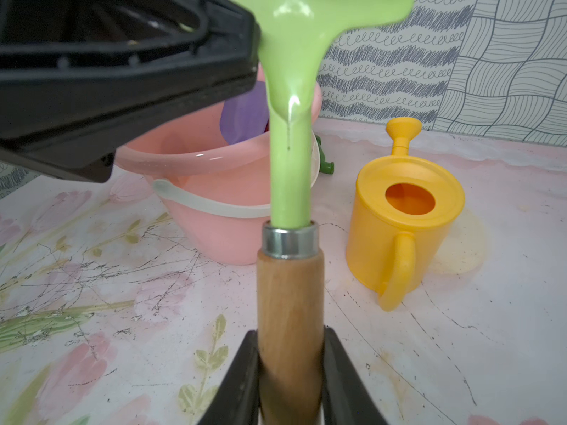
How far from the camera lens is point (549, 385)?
0.697 ft

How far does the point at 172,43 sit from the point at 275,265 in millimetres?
62

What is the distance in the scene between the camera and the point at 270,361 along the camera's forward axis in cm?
7.1

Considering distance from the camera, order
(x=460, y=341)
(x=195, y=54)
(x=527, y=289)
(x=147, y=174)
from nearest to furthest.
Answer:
1. (x=195, y=54)
2. (x=147, y=174)
3. (x=460, y=341)
4. (x=527, y=289)

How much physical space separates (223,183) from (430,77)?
1.629 ft

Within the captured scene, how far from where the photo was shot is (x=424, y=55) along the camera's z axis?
450 mm

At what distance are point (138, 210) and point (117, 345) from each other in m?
0.213

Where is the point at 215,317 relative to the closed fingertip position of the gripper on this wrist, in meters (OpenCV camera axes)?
(-0.081, 0.065, 0.187)

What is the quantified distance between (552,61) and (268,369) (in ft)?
2.042

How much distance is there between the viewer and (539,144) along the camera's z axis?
1.507ft

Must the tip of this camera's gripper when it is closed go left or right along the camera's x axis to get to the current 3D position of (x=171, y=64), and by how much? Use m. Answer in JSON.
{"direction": "left", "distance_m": 0.032}

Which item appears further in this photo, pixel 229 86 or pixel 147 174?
pixel 147 174

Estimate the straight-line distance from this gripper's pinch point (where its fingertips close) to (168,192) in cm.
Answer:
13.5

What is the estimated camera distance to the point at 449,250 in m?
0.310

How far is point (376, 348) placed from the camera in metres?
0.246

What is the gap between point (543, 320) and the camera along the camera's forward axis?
24.6 cm

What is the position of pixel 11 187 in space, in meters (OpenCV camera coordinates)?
(-0.595, -0.052, 0.530)

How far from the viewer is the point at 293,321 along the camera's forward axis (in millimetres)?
70

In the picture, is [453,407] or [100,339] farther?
[100,339]

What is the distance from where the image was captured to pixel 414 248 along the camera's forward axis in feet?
0.643

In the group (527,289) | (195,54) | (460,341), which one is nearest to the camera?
(195,54)

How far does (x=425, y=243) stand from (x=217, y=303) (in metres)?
0.236

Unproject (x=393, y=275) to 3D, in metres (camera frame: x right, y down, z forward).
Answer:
(0.092, 0.048, 0.198)

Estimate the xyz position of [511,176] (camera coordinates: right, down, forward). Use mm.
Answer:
(380, -55, 388)

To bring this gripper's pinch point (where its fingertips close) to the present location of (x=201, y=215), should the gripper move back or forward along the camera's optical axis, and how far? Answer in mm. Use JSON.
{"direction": "forward", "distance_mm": 137}

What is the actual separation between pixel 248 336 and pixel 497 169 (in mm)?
512

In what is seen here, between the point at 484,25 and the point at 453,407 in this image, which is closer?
the point at 453,407
